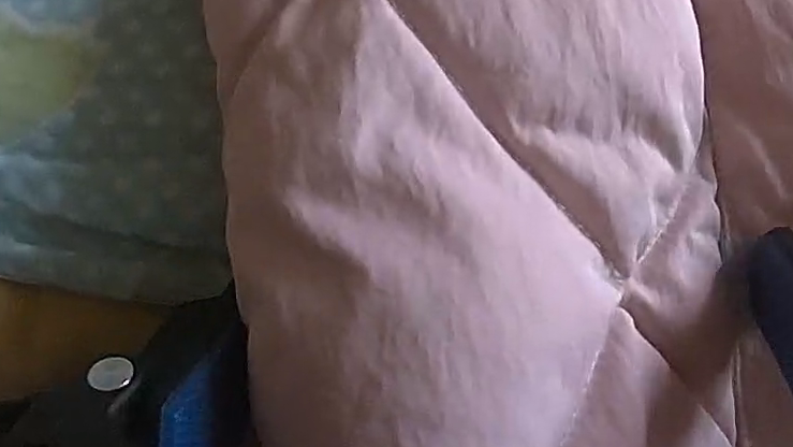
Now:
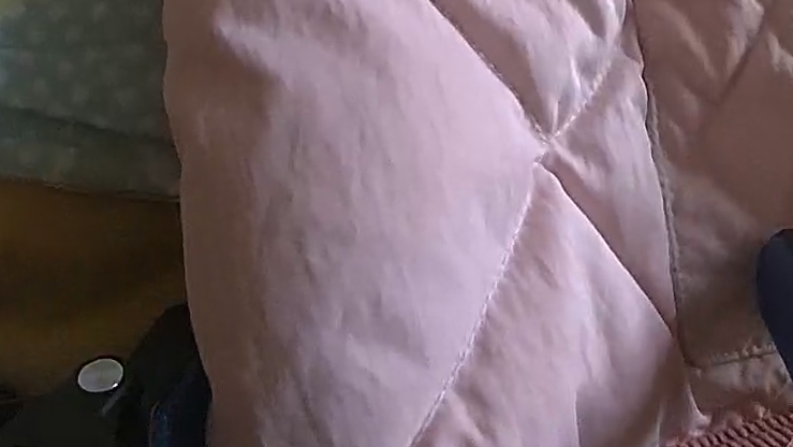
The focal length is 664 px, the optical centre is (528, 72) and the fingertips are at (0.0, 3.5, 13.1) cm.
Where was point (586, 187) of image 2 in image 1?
[656, 317]
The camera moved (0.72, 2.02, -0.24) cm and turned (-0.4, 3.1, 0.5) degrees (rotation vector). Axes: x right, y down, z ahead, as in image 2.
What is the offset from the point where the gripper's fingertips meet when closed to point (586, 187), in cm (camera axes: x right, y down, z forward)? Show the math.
Match in image 1: (656, 317)
Lens distortion: too large to triangulate
Depth ~ 9.9 cm
Right of the camera = (x - centre x) * depth / focal length = (586 - 528) * 9.9 / 664 = 0.9 cm
Down from the camera = (y - centre y) * depth / focal length = (187 - 72) * 9.9 / 664 = 1.7 cm
From the fingertips = (right, down, depth) - fingertips = (0.9, 1.7, 9.9) - (0.0, 3.5, 13.1) = (0.9, -1.8, -3.2) cm
Would the fingertips close on that exact spot? no
